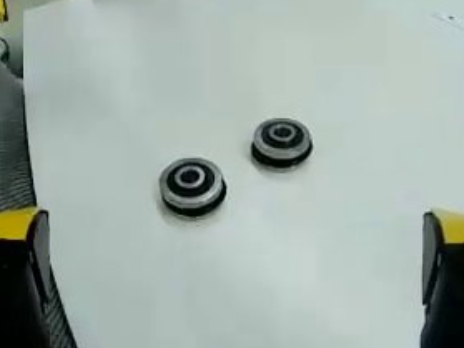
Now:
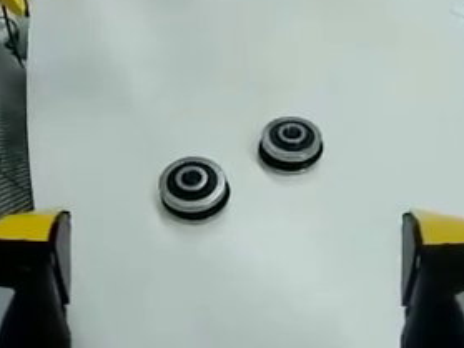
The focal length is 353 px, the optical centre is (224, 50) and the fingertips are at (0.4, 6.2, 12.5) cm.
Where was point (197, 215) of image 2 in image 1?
[196, 211]
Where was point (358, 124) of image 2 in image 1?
[346, 123]
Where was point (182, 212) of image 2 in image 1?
[181, 208]
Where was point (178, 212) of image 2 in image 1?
[178, 209]
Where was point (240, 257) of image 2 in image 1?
[238, 253]
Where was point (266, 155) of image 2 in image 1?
[259, 154]
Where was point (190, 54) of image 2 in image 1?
[180, 63]
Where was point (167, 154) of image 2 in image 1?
[163, 155]
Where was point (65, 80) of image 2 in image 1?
[60, 92]
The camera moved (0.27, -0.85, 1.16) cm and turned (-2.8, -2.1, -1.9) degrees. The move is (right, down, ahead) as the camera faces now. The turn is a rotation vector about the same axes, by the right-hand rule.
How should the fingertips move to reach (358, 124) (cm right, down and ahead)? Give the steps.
In image 1: (346, 123)
Lens distortion: noticeable, but triangulation still works here
With the camera's turn undone = (346, 123) rotated by (2.8, 2.1, 1.9) degrees = (357, 110)
Shift in y = 110 − 124 = -14 px
Pixels from centre = 110 − 50 = 60 px
Depth = (focal length × move down − pixels from centre × move ahead) / shift = (353 × (-0.85) − 60 × 1.16) / (-14) = (-300.05 − 69.6) / (-14) = -369.65 / (-14) = 26.4 cm
Right of the camera ≈ 10.7 cm
Down from the camera ≈ 5.9 cm
Offset = (right, down, depth) − fingertips = (10.7, 5.9, 26.4) − (0.4, 6.2, 12.5) = (10.3, -0.3, 13.9) cm
Would the fingertips close on that exact spot? no
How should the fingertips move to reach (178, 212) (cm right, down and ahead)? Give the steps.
In image 1: (178, 209)
Lens distortion: noticeable, but triangulation still works here
With the camera's turn undone = (178, 209) rotated by (2.8, 2.1, 1.9) degrees = (187, 187)
Shift in y = 187 − 212 = -25 px
Pixels from centre = 187 − 50 = 137 px
Depth = (focal length × move down − pixels from centre × move ahead) / shift = (353 × (-0.85) − 137 × 1.16) / (-25) = (-300.05 − 158.92) / (-25) = -458.97 / (-25) = 18.4 cm
Right of the camera ≈ -2.6 cm
Down from the camera ≈ 9.2 cm
Offset = (right, down, depth) − fingertips = (-2.6, 9.2, 18.4) − (0.4, 6.2, 12.5) = (-3.0, 3.0, 5.9) cm
Would the fingertips close on that exact spot? no
